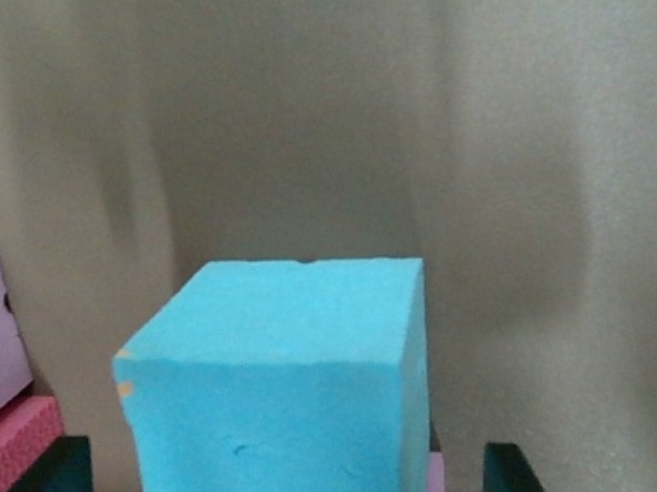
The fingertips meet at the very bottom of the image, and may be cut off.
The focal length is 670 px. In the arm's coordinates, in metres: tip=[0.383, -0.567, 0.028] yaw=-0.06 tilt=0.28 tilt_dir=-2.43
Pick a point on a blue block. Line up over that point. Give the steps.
Blue block: at (283, 435)
Going straight down, the gripper lands at: (289, 477)
Error right in the image ≈ 0.005 m
Error up in the image ≈ 0.026 m
Image right, in the arm's axes = (cos(yaw), sin(yaw)) = (cos(-0.06), sin(-0.06)) = (0.998, -0.060)
Image up, in the arm's axes = (-sin(yaw), cos(yaw)) = (0.060, 0.998)
Move = error right × image right + error up × image up = 0.005 × (0.998, -0.060) + 0.026 × (0.060, 0.998) = (0.007, 0.026) m
New position = tip + move = (0.383, -0.567) + (0.007, 0.026) = (0.390, -0.541) m
Length of the move = √(0.007² + 0.026²) = 0.027 m
Lined up already (within 0.02 m)? 0.027 ≥ 0.02, so no
